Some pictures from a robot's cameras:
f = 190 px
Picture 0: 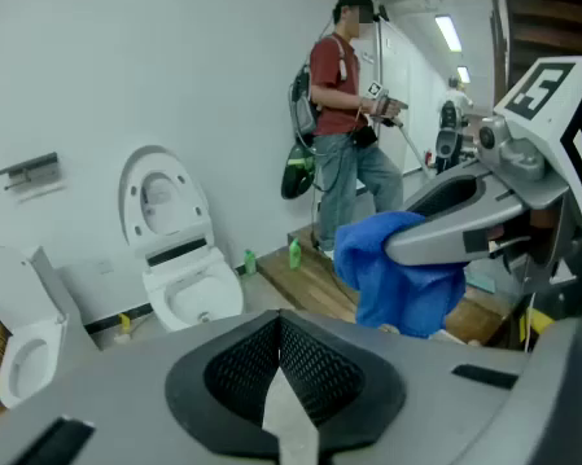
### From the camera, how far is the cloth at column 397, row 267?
Roughly 157 millimetres from the viewpoint.

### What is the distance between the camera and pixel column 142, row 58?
586 millimetres from the camera.

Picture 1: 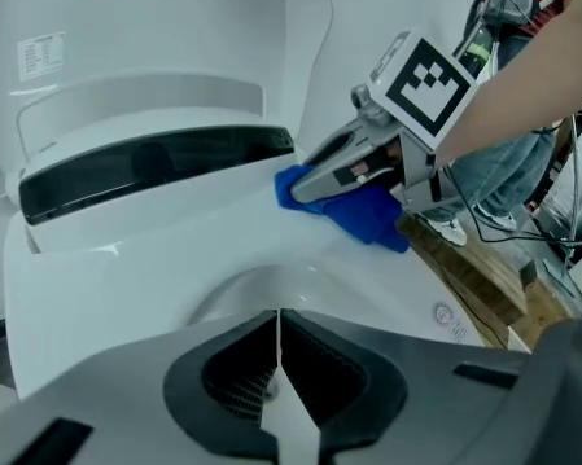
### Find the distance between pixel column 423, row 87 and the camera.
It's roughly 101 millimetres from the lens.

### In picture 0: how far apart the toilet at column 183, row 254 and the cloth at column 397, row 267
The distance is about 969 millimetres.

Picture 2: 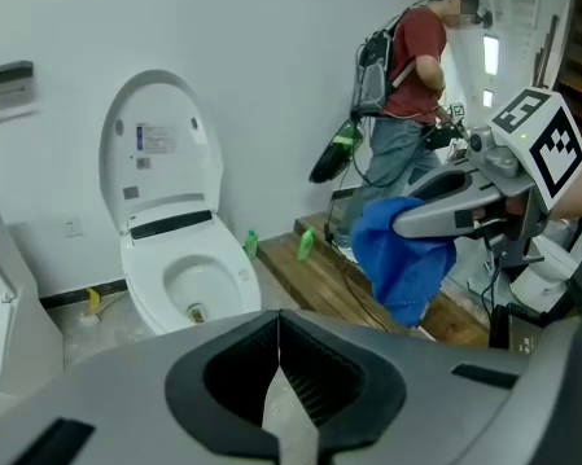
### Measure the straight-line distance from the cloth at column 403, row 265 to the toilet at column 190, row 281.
About 796 millimetres apart.

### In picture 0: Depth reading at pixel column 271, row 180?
Depth: 1360 millimetres.

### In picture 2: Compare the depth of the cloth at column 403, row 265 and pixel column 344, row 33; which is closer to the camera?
I'd say the cloth at column 403, row 265.

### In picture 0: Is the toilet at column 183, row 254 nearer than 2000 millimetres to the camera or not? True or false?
true

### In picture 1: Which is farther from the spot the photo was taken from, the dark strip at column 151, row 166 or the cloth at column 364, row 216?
The cloth is farther.

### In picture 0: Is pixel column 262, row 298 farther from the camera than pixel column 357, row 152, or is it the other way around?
Looks like pixel column 262, row 298.

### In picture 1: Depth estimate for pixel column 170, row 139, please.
About 149 millimetres.

